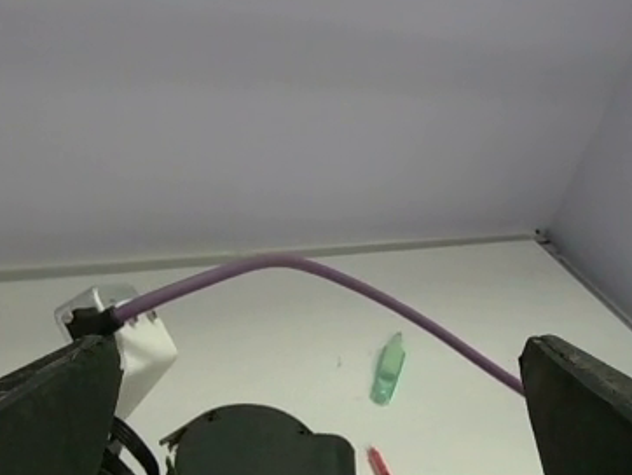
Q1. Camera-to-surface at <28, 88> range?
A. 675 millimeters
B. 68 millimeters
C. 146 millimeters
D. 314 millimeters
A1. A

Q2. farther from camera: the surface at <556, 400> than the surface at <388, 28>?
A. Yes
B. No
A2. B

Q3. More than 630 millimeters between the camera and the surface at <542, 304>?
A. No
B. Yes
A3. B

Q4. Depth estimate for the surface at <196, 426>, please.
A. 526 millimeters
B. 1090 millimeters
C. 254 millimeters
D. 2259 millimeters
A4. C

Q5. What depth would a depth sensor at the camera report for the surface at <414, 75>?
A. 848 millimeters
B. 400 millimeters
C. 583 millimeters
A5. A

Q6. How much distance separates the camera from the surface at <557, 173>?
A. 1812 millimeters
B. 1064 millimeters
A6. B

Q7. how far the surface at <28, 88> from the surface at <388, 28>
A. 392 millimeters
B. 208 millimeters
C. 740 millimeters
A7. A

